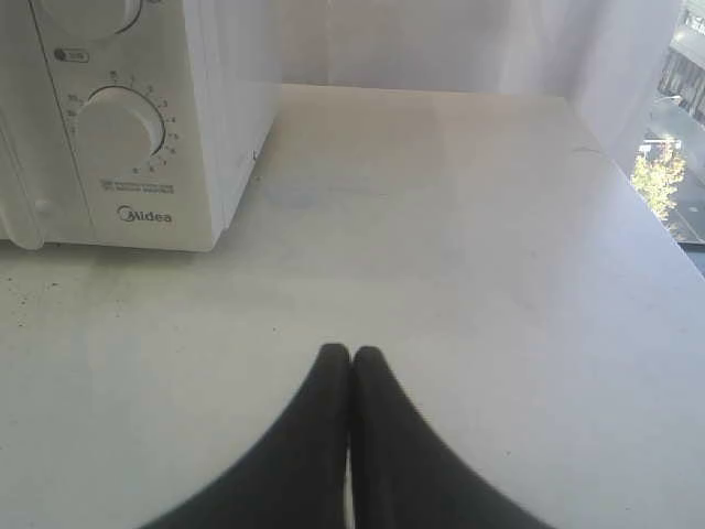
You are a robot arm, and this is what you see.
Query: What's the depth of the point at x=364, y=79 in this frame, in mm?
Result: 745 mm
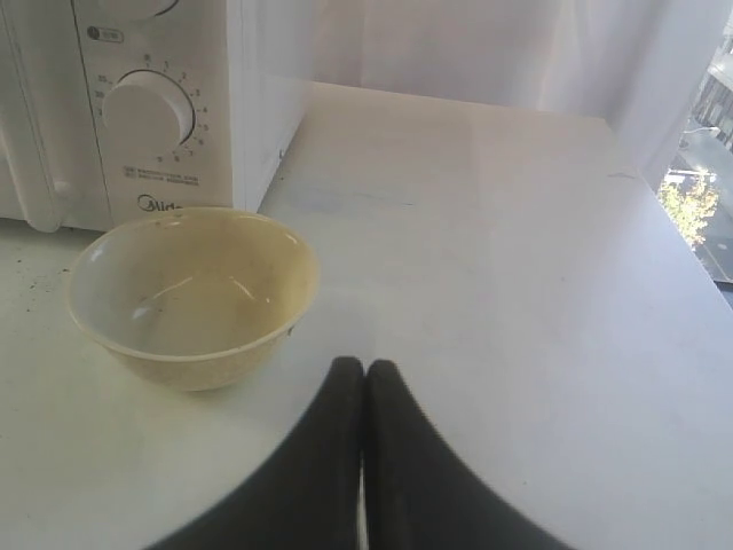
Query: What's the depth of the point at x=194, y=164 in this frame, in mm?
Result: 342 mm
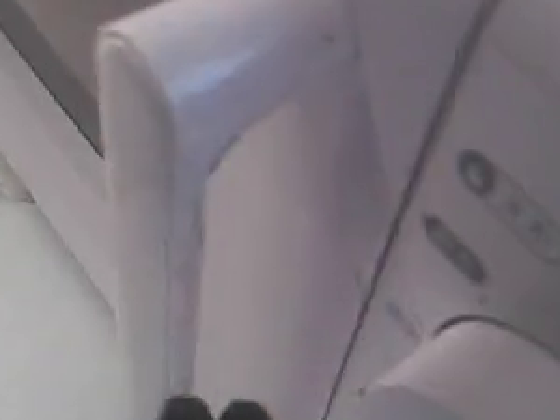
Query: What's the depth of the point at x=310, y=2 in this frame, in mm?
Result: 118 mm
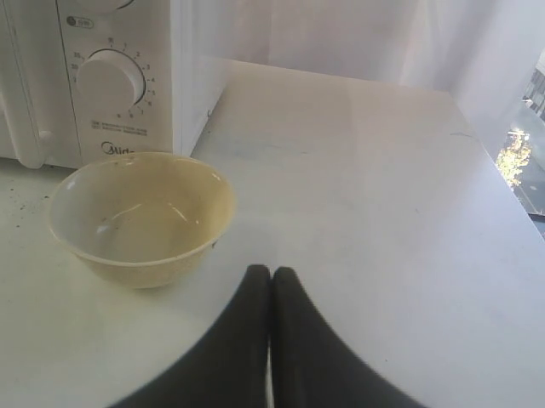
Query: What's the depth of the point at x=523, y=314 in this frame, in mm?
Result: 317 mm
